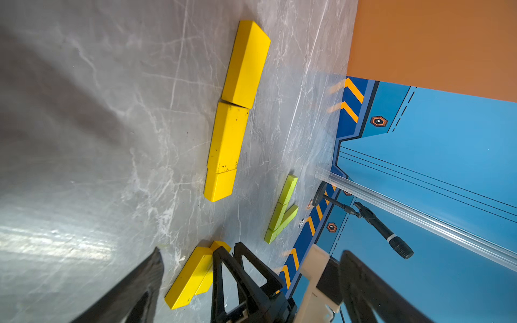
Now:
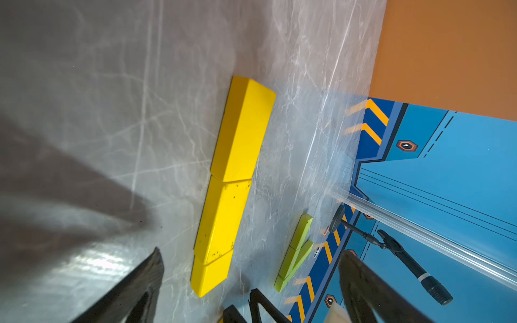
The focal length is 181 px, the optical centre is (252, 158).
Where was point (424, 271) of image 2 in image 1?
[392, 233]
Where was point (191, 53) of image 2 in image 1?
out of view
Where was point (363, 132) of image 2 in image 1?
[342, 111]
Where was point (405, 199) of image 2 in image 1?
[378, 174]
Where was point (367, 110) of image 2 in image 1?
[346, 88]
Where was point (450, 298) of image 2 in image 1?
[411, 252]
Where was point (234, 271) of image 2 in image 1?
[234, 202]
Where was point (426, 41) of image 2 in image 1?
[392, 23]
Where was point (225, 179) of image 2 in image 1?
[233, 100]
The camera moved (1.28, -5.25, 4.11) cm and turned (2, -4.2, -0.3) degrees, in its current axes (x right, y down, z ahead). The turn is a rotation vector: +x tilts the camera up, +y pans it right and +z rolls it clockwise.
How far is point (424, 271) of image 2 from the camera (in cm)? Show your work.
Match in image 1: (392, 233)
Lens distortion: small, but non-square pixels can throw off triangulation
Depth by eye ≈ 55.6 cm
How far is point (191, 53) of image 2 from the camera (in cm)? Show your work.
Match in image 1: out of view, so can't triangulate
Depth by eye ≈ 8.6 cm
